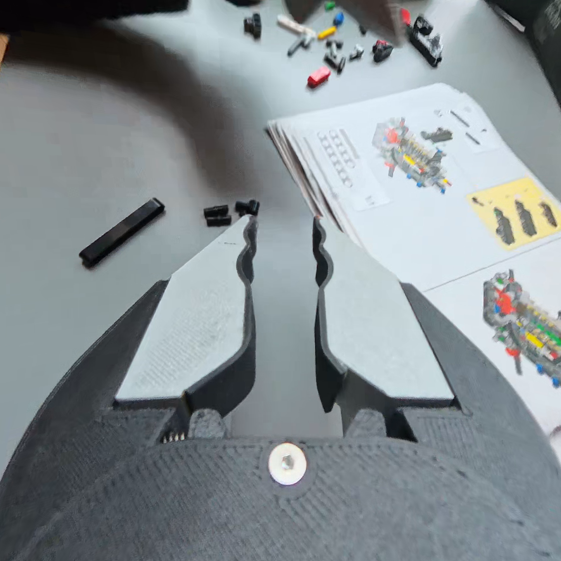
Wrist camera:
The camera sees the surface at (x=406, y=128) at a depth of 25.5cm.
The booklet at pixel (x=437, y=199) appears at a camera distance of 23.3cm.
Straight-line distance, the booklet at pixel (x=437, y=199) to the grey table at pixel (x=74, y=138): 26.4cm.
